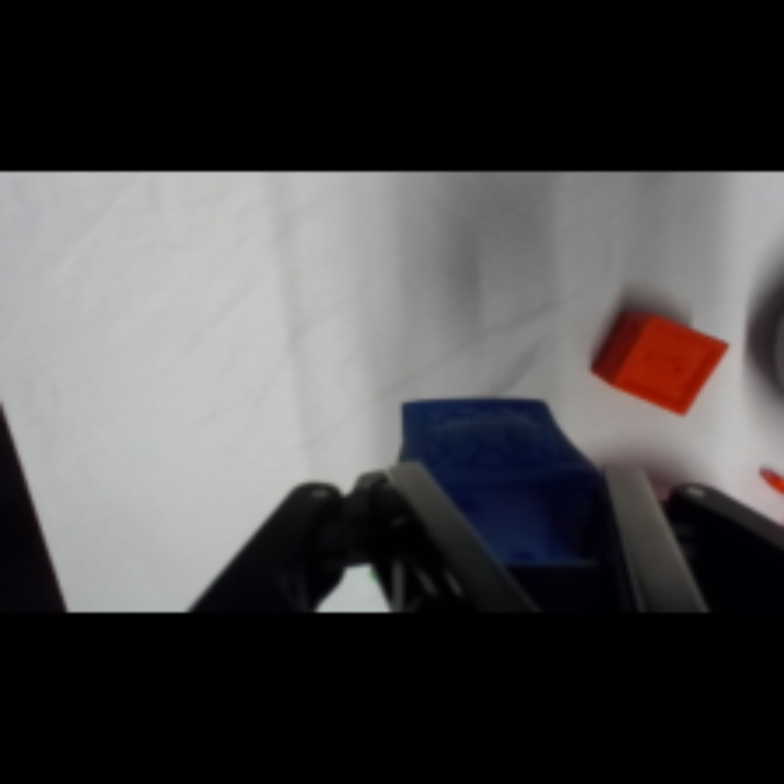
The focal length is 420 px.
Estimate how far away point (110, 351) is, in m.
0.402
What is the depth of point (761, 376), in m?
0.332
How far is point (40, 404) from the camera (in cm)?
42.6
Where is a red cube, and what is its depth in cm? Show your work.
Location: (659, 358)
Opposite edges: (640, 395), (676, 323)
Size in the image = √((676 - 640)² + (395 - 323)²) = 80 px
True size ≈ 5.3 cm
Distance from the camera = focal length · true size / size in the image = 420 · 5.3 / 80 = 27.8 cm
